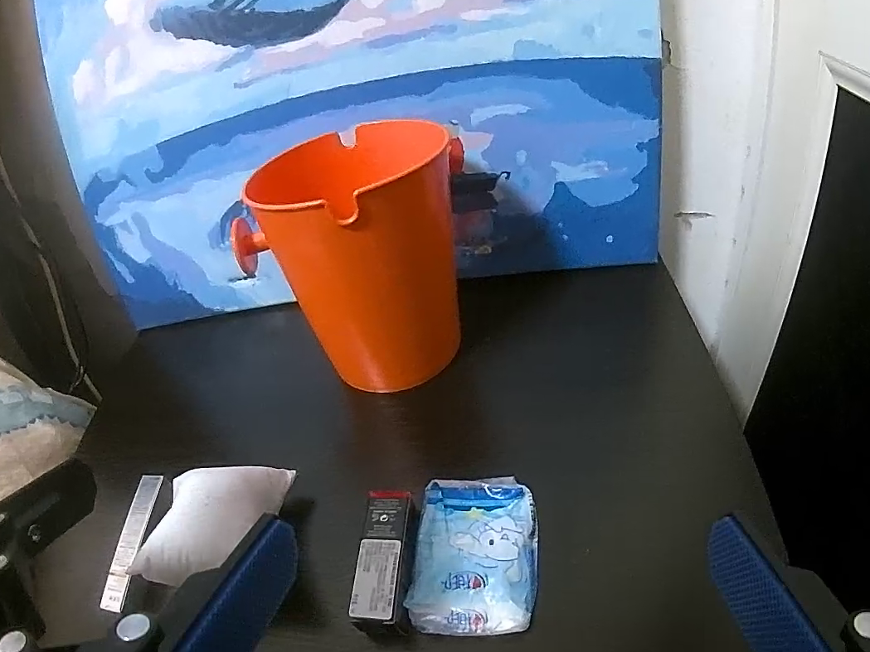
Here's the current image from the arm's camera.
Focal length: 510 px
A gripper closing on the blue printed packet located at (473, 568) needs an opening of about 0.057 metres.
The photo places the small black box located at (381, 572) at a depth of 0.217 metres.
